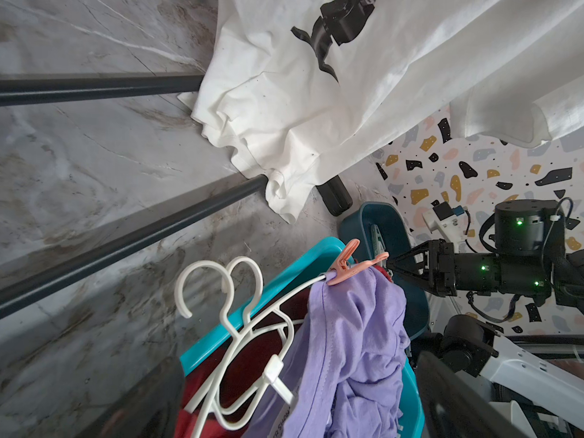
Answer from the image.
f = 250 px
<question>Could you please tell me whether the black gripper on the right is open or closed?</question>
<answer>Closed or nearly closed</answer>
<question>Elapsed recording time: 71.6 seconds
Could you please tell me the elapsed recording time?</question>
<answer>71.6 seconds</answer>
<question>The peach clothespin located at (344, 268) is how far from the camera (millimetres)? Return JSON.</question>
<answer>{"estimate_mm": 266}</answer>
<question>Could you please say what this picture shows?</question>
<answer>A robot arm reaches toward a turquoise basket holding lilac and red fabric and white hangers, with white cloth hanging near dark metal bars above a marble-look floor.</answer>
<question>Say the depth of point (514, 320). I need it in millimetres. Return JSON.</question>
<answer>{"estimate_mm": 658}</answer>
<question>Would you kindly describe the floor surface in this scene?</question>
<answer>The floor has a grey, marble-like surface with veining.</answer>
